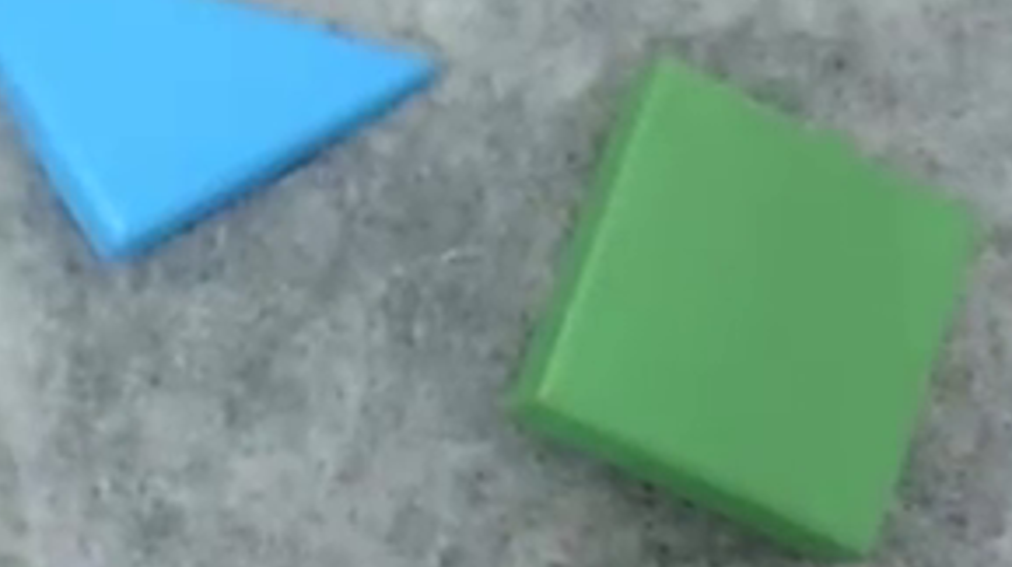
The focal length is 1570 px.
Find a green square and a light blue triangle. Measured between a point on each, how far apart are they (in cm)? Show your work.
Green square: pixel (758, 295), depth ≈ 14.5 cm
Light blue triangle: pixel (159, 96), depth ≈ 13.7 cm
Gap across the image ≈ 5.7 cm
Depth gap = 14.5 - 13.7 = 0.8 cm
Distance = sqrt(gap across the image^2 + depth gap^2) = sqrt(5.7^2 + 0.8^2) = 5.8 cm
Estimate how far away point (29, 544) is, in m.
0.139
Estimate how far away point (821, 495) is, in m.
0.144
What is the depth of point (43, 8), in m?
0.136
